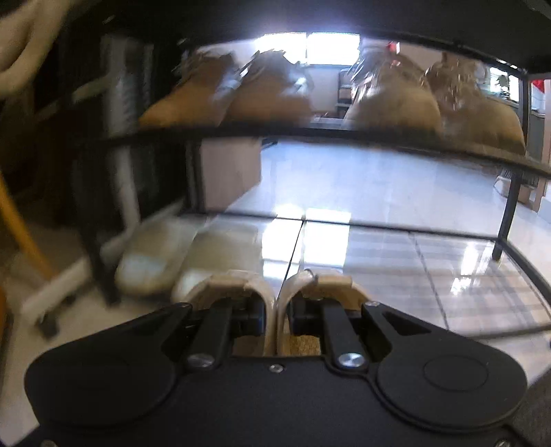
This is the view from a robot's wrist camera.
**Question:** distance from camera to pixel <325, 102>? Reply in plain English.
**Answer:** The photo places pixel <325, 102> at a depth of 276.2 cm.

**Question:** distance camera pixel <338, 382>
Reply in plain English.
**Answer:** The distance between the camera and pixel <338, 382> comes out to 4.9 cm.

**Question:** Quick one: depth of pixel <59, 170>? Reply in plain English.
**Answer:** The camera sees pixel <59, 170> at a depth of 45.8 cm.

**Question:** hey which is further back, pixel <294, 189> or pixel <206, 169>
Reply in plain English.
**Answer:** Of the pair pixel <294, 189> and pixel <206, 169>, the one farther out is pixel <294, 189>.

